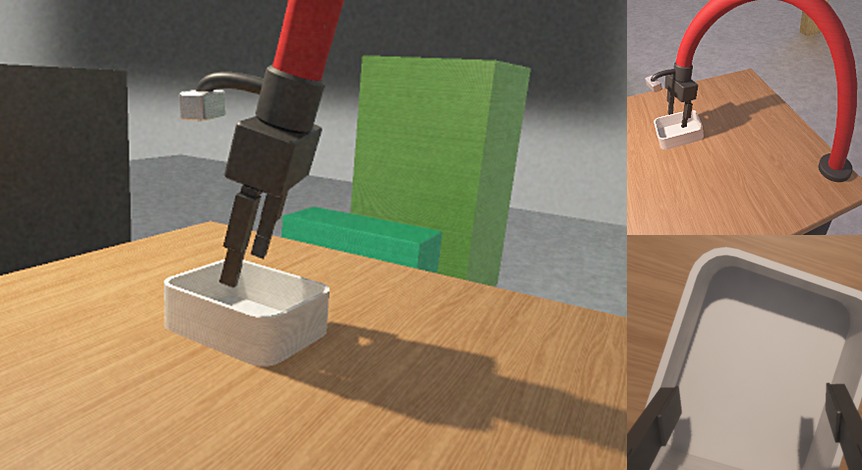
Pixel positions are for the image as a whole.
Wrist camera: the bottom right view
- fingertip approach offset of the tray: 5.6 cm
